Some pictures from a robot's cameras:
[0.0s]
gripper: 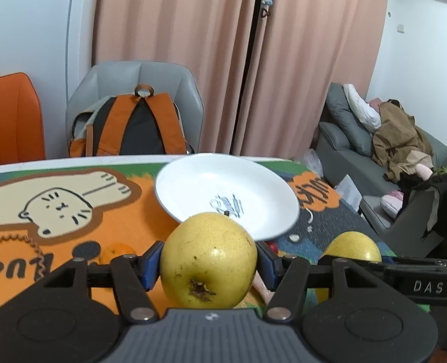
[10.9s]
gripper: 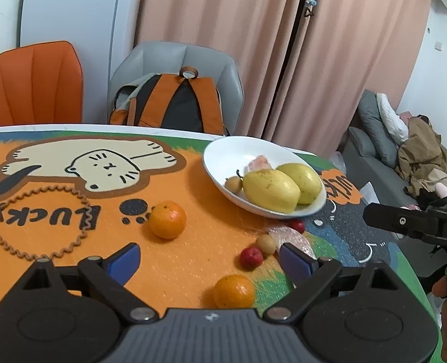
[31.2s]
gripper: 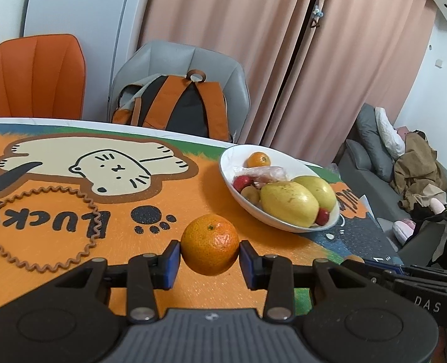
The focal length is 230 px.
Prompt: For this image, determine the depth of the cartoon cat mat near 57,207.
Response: Approximately 8.7 inches.

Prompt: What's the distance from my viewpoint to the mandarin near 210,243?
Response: Maybe 5.2 inches.

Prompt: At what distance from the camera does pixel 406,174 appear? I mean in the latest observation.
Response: It's 61.1 inches away.

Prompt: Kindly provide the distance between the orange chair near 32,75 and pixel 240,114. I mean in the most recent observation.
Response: About 33.0 inches.

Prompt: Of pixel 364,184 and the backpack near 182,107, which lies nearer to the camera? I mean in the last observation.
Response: The backpack near 182,107 is the nearer one.

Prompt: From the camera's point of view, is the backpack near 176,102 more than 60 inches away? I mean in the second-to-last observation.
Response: no

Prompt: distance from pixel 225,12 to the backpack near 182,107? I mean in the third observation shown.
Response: Roughly 36.9 inches in a straight line.

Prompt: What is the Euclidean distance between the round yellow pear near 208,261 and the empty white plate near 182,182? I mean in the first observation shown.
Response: Around 10.0 inches.

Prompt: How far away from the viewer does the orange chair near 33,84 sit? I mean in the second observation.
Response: The orange chair near 33,84 sits about 25.7 inches away.

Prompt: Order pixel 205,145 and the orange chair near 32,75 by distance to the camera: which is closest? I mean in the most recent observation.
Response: That's pixel 205,145.

